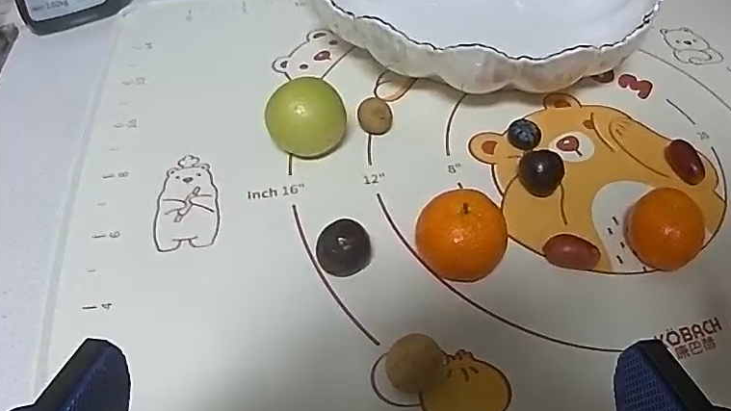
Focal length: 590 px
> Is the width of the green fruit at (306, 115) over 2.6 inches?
nope
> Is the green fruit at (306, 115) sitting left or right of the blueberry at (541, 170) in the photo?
left
